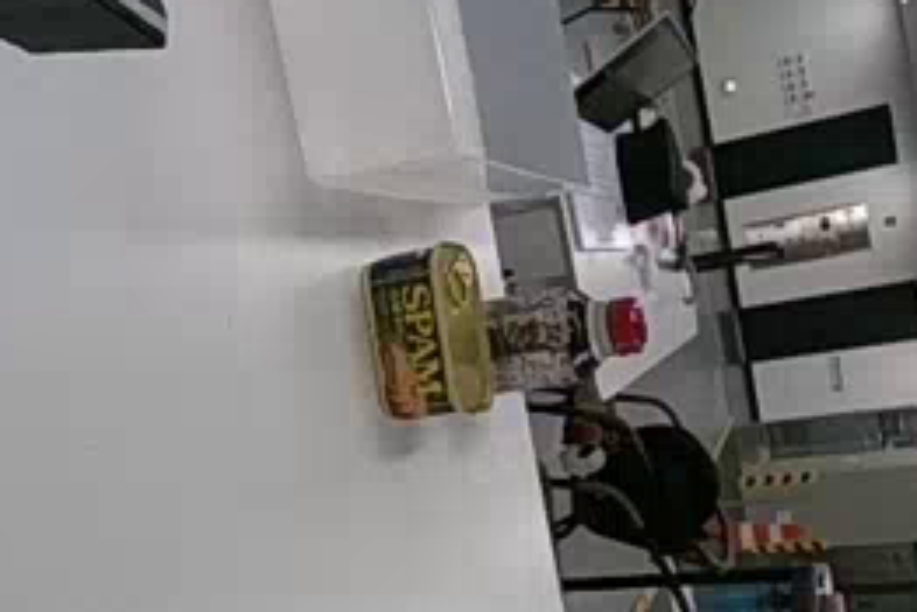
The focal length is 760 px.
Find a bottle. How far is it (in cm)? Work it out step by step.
Pixel: (561, 333)
Edges: (563, 287), (572, 388)
Apparent size = sqrt((572 - 563)^2 + (388 - 287)^2) = 101 px
Real size ≈ 6.8 cm
Depth = focal length * real size / apparent size = 760 * 6.8 / 101 = 51.2 cm
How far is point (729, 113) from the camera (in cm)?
760.8
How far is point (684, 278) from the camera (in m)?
2.074
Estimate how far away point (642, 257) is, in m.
1.704
